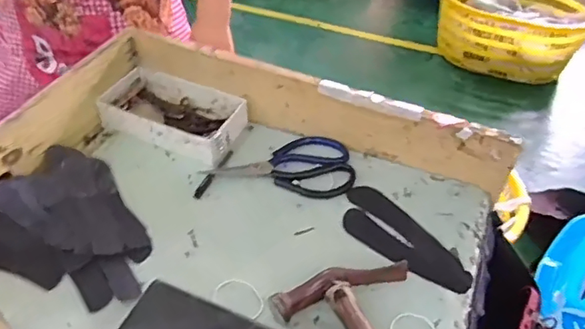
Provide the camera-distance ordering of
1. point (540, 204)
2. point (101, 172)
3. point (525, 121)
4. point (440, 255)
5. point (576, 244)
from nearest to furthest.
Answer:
point (440, 255), point (101, 172), point (576, 244), point (540, 204), point (525, 121)

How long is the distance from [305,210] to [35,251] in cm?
30.6

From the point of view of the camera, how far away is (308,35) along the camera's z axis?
2.406m

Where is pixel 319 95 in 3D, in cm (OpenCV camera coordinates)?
(3.4, -8.8, 66.7)

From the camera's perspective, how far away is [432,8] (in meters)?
2.517

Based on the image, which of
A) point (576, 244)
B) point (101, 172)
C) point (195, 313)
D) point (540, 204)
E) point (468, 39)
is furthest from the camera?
point (468, 39)

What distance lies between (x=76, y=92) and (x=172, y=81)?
14.3cm

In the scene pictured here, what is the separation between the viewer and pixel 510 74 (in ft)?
7.067

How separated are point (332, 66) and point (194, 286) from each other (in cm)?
198.4

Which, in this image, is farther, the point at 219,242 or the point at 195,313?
the point at 219,242

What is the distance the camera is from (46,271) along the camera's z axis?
22.25 inches

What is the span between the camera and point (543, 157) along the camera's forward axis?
1.819 metres

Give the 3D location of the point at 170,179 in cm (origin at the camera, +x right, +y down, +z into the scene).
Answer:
(-15.4, 1.9, 66.1)

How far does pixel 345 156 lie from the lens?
0.686m

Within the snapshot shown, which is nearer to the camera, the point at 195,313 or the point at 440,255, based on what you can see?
the point at 195,313

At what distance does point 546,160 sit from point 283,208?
4.797 feet

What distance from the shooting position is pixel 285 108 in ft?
2.338

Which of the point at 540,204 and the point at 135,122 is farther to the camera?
the point at 540,204

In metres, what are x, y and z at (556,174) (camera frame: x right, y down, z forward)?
(0.884, 0.033, 1.803)

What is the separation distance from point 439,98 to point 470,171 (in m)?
1.518

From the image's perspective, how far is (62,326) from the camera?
1.693 feet

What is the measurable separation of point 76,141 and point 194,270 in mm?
262

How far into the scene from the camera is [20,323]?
1.697 ft
